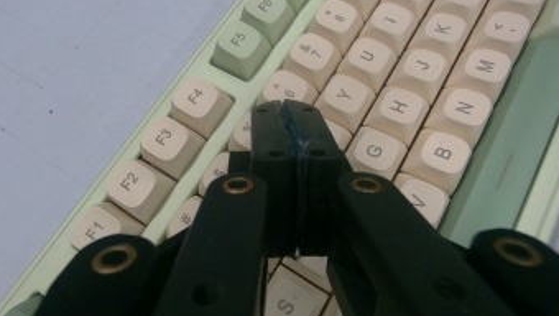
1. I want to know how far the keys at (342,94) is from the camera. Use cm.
Approximately 12.9 centimeters.
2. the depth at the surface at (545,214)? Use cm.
About 11.5 centimeters from the camera.
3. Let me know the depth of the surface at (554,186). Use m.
I'd estimate 0.118 meters.
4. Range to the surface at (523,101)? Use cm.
I'd estimate 12.3 centimeters.
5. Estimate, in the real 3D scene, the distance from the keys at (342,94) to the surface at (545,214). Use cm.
Roughly 7.4 centimeters in a straight line.
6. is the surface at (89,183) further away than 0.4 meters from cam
nope
